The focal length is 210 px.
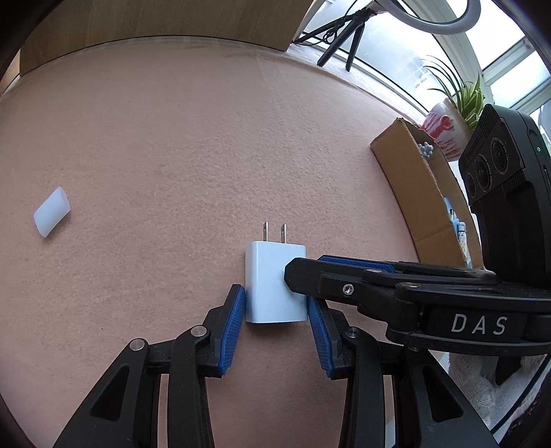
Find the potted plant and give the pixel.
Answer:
(448, 121)

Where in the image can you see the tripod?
[341,38]

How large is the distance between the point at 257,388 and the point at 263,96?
10.68 inches

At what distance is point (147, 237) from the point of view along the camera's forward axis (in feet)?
0.368

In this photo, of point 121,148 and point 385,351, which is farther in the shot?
point 121,148

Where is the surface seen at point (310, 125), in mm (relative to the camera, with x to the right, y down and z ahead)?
(39, -124, 217)

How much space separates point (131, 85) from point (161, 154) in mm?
114

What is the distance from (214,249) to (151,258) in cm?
4.1

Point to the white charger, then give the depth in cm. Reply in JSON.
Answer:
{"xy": [272, 283], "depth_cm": 11.4}

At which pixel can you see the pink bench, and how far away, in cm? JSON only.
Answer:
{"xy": [207, 138], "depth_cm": 15.4}

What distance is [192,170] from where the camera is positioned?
139mm

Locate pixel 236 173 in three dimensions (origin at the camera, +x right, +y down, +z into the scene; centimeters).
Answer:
(-3.1, -4.7, 15.4)

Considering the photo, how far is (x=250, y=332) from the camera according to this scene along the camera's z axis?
12.0 cm

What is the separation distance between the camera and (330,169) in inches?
7.97

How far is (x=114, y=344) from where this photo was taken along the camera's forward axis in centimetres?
8.2

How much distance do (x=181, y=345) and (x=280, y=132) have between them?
193 mm

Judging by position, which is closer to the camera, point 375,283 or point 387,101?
point 375,283

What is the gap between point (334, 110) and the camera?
25.9 cm

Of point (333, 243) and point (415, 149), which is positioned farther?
point (415, 149)

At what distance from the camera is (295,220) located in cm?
16.2

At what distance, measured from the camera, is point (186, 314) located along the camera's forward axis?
108 millimetres

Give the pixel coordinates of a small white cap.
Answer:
[52, 212]

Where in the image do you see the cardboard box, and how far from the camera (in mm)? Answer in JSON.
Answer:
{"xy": [417, 193], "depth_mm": 211}
